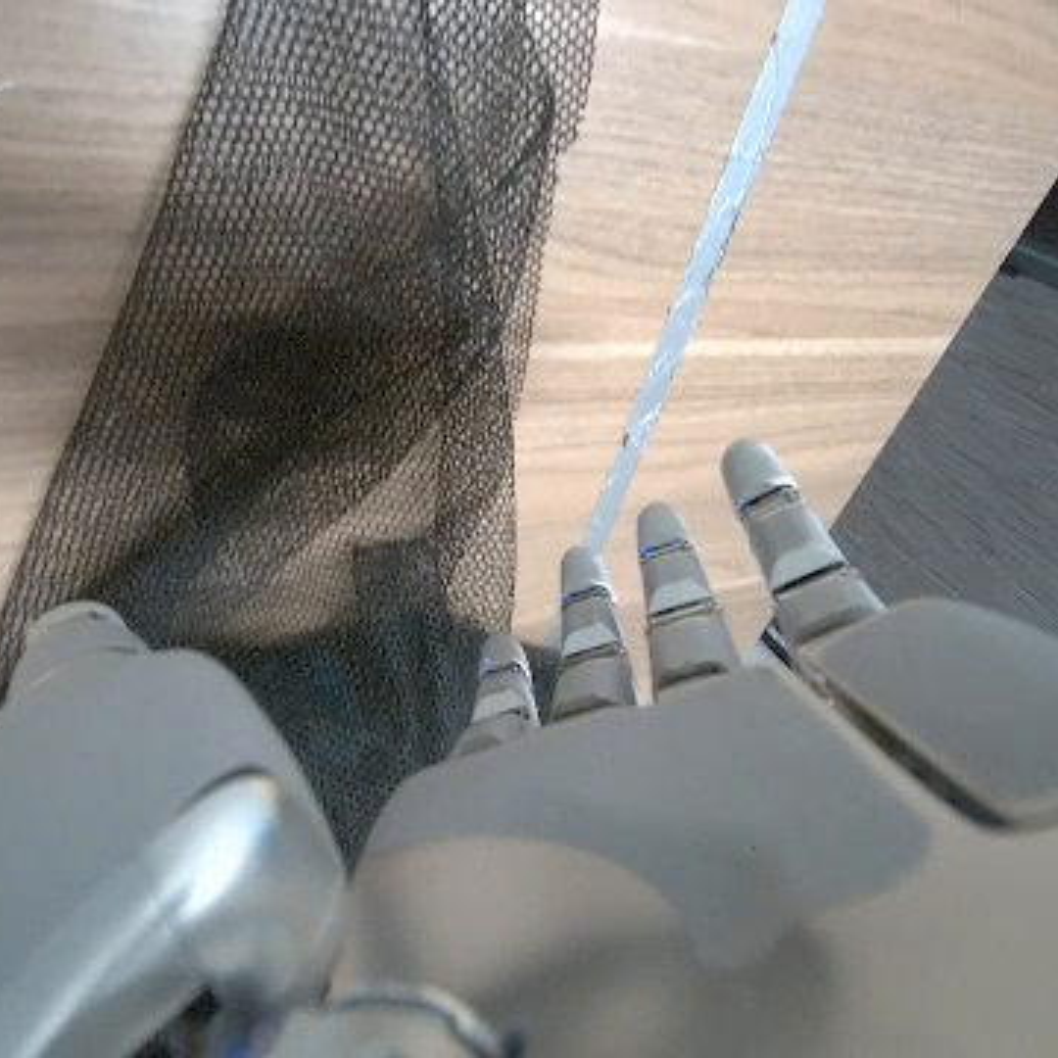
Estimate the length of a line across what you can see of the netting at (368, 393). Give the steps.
Physical span: about 16.5 cm
Endpoints: (127, 306), (511, 445)
Span in pixels = sqrt((511 - 127)^2 + (445 - 306)^2) = 408 px
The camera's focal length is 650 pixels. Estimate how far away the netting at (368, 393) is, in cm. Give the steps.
Distance from the camera = focal length * physical span / span in pixels = 650 * 16.5 / 408 = 26.3 cm
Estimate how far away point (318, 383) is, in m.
0.253
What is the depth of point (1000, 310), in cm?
133.3
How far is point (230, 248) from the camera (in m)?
0.213
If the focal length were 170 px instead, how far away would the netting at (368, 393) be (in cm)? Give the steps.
Distance from the camera = focal length * physical span / span in pixels = 170 * 16.5 / 408 = 6.9 cm
